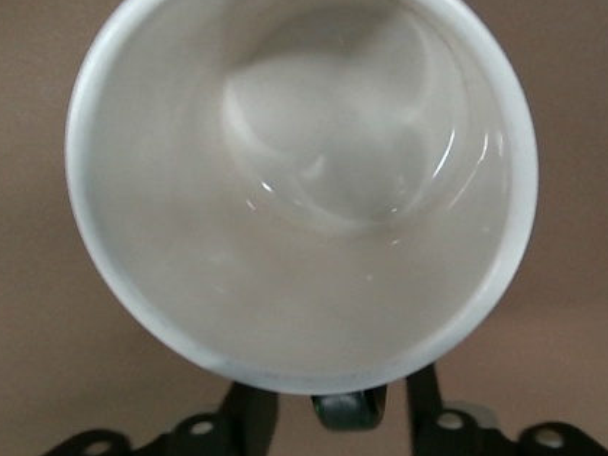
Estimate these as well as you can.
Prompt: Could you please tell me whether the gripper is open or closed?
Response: It appears open.

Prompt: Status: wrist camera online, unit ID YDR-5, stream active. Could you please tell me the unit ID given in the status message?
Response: The unit ID is YDR-5.

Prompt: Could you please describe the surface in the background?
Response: The background is a plain brown surface.

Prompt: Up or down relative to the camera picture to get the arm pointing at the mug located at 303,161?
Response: up

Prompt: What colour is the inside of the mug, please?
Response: White or off-white.

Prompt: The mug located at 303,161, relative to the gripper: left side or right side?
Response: left

